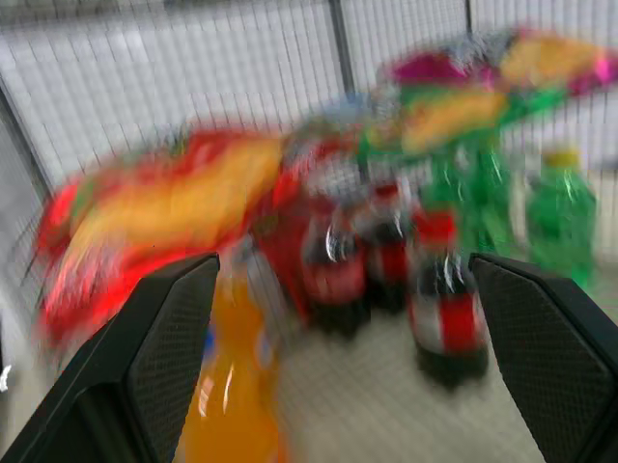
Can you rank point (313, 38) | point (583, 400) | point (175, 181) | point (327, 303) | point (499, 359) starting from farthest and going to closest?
1. point (313, 38)
2. point (327, 303)
3. point (175, 181)
4. point (499, 359)
5. point (583, 400)

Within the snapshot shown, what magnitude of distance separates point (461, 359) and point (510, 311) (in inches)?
9.27

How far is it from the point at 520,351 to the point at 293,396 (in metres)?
0.305

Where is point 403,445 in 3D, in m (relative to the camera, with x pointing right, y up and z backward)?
(0.071, -0.160, -0.287)

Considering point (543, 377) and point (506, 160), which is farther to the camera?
point (506, 160)

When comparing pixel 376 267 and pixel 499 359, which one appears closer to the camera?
pixel 499 359

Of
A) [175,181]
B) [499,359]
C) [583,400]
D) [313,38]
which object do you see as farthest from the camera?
[313,38]

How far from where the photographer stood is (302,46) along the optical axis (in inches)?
24.54

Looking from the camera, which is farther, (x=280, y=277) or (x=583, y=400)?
(x=280, y=277)

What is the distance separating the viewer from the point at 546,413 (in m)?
0.072

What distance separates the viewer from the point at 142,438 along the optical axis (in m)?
0.062

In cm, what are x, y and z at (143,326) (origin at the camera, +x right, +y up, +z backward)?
(-2.8, -1.6, -6.5)

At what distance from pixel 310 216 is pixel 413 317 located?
0.486 ft

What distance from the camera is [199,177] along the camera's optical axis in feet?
0.619

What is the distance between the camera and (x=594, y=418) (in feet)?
0.198

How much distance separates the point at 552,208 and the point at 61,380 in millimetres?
400

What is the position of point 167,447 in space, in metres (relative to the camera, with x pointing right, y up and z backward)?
(-0.026, -0.039, -0.070)

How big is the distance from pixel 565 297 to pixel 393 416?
27.9cm

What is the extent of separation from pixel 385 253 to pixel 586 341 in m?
0.311

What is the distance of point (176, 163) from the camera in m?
0.201

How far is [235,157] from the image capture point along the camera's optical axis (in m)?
0.195

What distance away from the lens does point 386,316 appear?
0.421 meters

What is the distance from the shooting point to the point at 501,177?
1.265 ft
